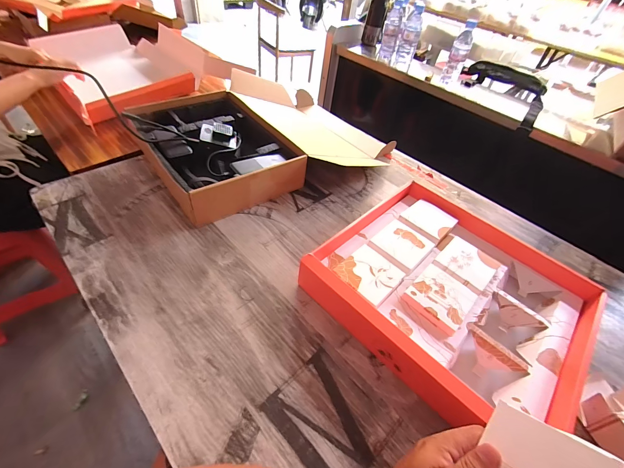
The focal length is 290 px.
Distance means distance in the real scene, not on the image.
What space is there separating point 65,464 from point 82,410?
0.598ft

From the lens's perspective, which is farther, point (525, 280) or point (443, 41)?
point (443, 41)

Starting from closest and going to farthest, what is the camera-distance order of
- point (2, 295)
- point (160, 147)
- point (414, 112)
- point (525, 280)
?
1. point (525, 280)
2. point (160, 147)
3. point (2, 295)
4. point (414, 112)

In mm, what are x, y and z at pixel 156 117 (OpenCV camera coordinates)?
(-385, -287, 719)

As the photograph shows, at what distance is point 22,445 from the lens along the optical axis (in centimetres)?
87.8

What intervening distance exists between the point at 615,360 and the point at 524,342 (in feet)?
0.534

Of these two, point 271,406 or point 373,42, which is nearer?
point 271,406

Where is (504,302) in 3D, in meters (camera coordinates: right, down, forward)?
(0.314, 0.112, 0.476)

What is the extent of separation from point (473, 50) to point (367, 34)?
0.442m

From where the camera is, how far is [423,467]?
0.824 ft

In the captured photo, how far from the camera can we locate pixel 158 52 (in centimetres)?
113.3

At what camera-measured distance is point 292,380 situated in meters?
0.388

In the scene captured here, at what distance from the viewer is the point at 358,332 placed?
0.425 meters

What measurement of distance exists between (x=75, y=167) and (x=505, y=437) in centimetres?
86.2

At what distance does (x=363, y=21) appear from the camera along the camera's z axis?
123.2 cm

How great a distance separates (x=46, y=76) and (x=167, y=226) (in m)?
0.594

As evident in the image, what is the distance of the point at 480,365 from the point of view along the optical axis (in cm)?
42.1

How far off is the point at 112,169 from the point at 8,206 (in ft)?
2.035

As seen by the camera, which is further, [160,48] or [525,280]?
[160,48]

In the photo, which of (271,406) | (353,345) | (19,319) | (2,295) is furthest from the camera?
(2,295)

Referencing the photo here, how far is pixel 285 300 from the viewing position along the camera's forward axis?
470 millimetres

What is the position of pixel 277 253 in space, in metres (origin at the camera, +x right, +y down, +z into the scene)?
(-0.063, 0.036, 0.533)

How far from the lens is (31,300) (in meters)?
1.127
